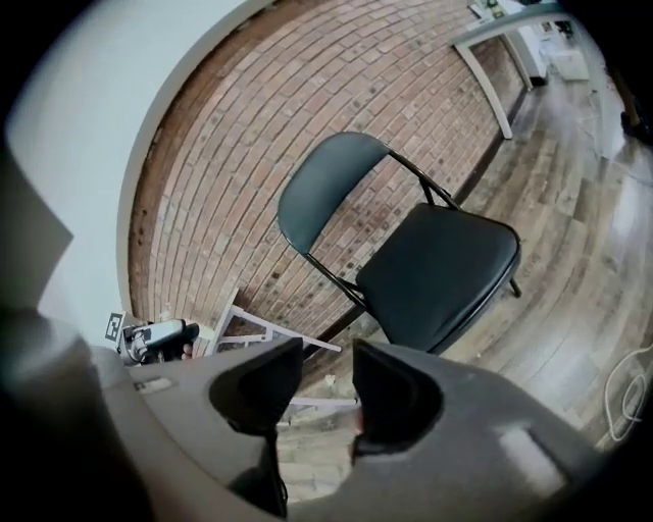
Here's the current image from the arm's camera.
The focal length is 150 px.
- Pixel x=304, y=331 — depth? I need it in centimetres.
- 100.0 centimetres.
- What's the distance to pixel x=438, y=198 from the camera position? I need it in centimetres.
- 70.4 centimetres.
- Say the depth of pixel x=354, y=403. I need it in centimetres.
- 61.3 centimetres.
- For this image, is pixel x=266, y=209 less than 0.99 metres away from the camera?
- Yes.
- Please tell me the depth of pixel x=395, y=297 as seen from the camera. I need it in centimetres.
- 39.7 centimetres.
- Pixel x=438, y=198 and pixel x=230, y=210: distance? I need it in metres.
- 1.024 metres.
